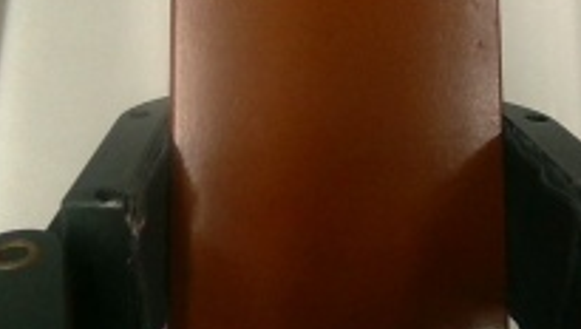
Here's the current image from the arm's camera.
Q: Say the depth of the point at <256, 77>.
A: Looks like 3 inches.
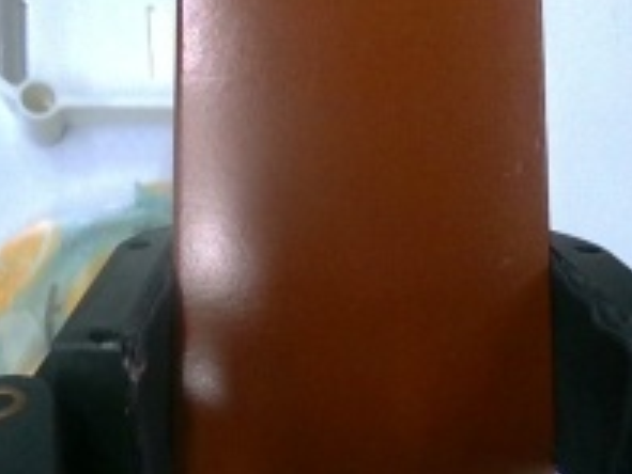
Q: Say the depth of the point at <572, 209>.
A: Looks like 15 inches.
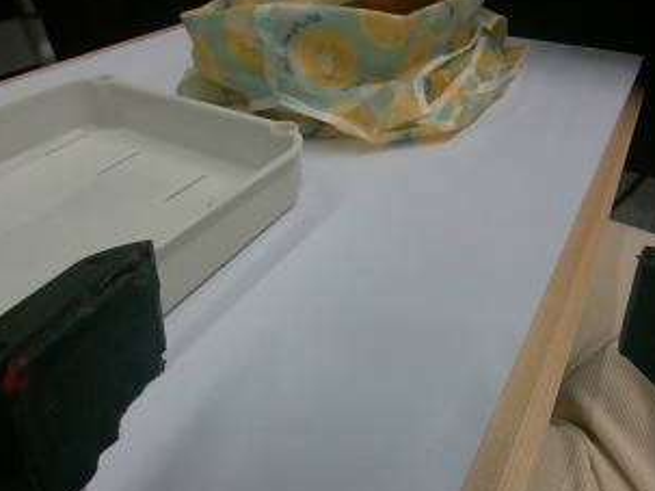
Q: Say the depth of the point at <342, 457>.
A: Looks like 6 inches.
